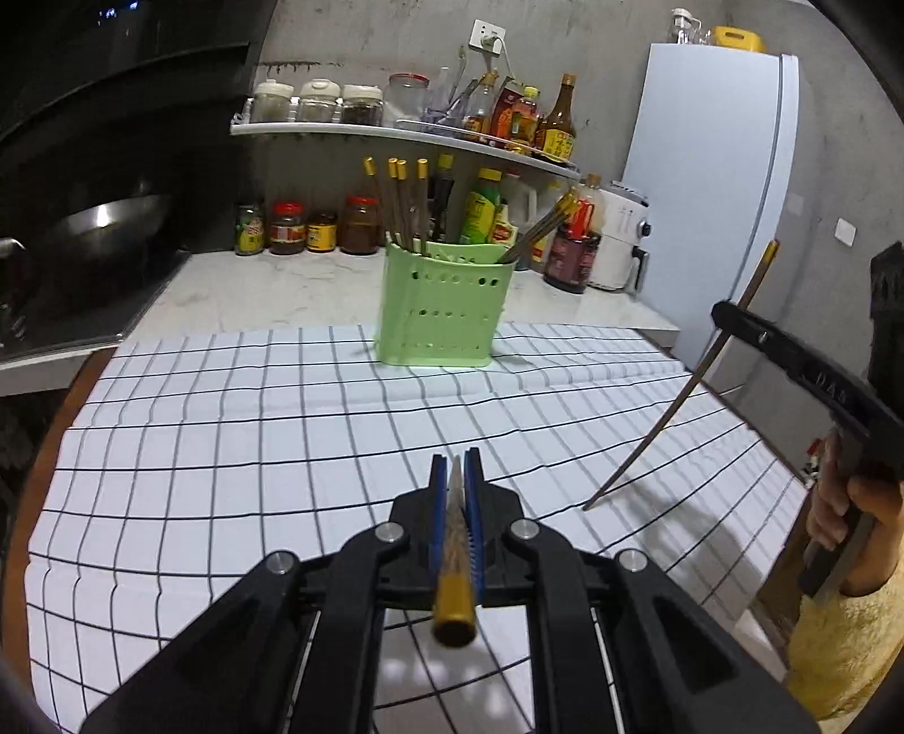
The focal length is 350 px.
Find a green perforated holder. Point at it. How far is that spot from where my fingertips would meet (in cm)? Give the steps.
Where the fingertips would meet: at (450, 471), depth ≈ 13.1 cm
Green perforated holder: at (440, 304), depth ≈ 35.7 cm
Ahead = object depth - fingertip depth = 35.7 - 13.1 = 22.6 cm
Right of the fingertips ≈ -1.0 cm
Down from the fingertips ≈ -11.4 cm
Straight-line distance = √(ahead² + right² + down²) = √(22.6² + (-1.0)² + (-11.4)²) = 25.3 cm
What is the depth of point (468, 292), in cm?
35.7
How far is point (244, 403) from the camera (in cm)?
27.8
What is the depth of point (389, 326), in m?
0.36
